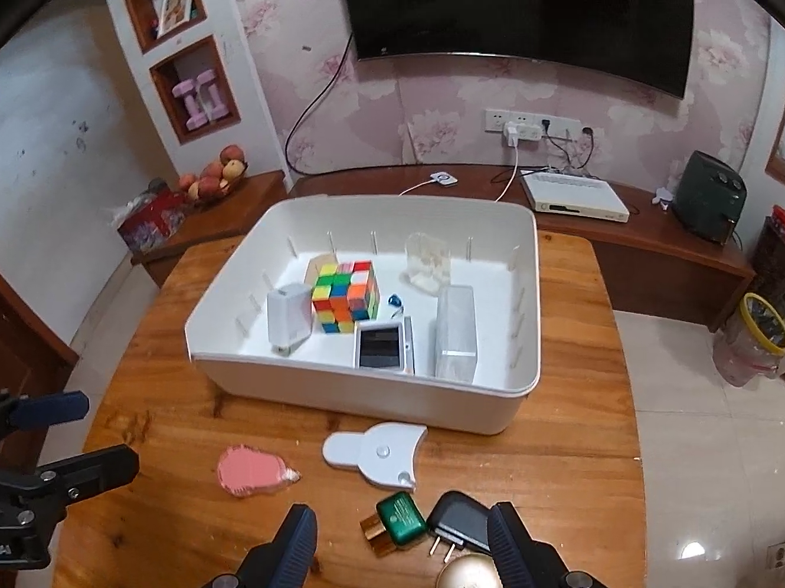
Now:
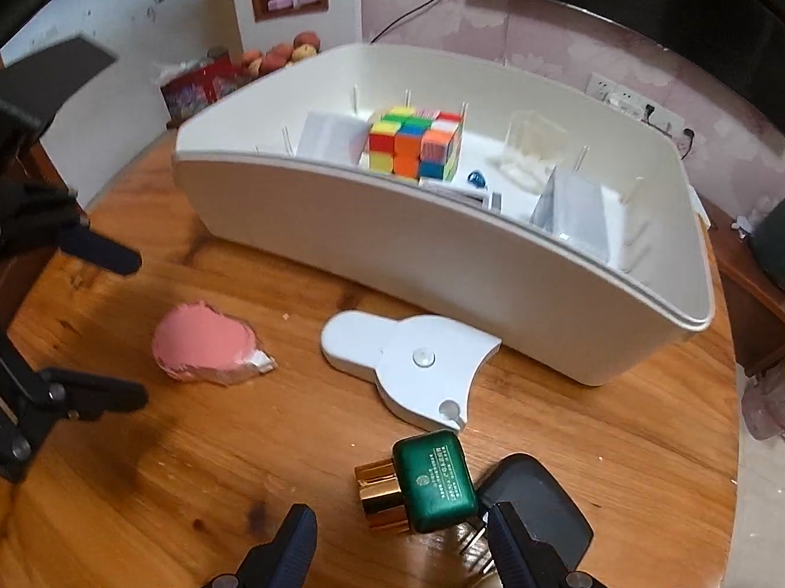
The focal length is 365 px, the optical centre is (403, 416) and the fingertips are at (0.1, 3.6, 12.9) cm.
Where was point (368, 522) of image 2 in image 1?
[373, 550]
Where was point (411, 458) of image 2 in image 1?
[385, 510]
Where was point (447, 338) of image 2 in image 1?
[393, 435]
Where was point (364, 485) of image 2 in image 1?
[366, 531]
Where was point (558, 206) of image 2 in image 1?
[446, 323]
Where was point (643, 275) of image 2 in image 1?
[520, 339]
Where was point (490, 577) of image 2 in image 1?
[450, 564]
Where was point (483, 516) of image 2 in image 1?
[435, 531]
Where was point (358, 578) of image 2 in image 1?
[376, 583]
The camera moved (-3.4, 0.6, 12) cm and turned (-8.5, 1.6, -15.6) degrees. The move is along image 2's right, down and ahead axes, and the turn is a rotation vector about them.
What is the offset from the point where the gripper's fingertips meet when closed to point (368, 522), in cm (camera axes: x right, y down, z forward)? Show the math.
Same point in image 1: (373, 550)
Lens distortion: too large to triangulate
Estimated depth: about 13.7 cm
Right of the camera = (x - centre x) * depth / focal length = (368 - 403) * 13.7 / 365 = -1.3 cm
Down from the camera = (y - centre y) * depth / focal length = (522 - 416) * 13.7 / 365 = 4.0 cm
Offset = (right, down, depth) - fingertips = (-1.3, 4.0, 13.7) - (0.1, 3.6, 12.9) = (-1.4, 0.4, 0.8) cm
Between the fingers? maybe
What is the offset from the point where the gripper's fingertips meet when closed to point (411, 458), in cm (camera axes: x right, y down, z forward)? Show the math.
Same point in image 1: (385, 510)
Lens distortion: small
Without the rotation = (385, 510) rotated by (8.5, -1.6, 15.6) degrees = (359, 445)
Parallax in x = 359 - 411 = -52 px
Pixels from centre = 359 - 403 = -44 px
Depth = (focal length * move right - pixels from centre * move ahead) / parallax = (365 * (-3.4) - (-44) * 12) / (-52) = (-1241 - (-528)) / (-52) = -713 / (-52) = 13.7 cm
Right of the camera = (x - centre x) * depth / focal length = (411 - 403) * 13.7 / 365 = 0.3 cm
Down from the camera = (y - centre y) * depth / focal length = (458 - 416) * 13.7 / 365 = 1.6 cm
Offset = (right, down, depth) - fingertips = (0.3, 1.6, 13.7) - (0.1, 3.6, 12.9) = (0.2, -2.0, 0.8) cm
Between the fingers? no
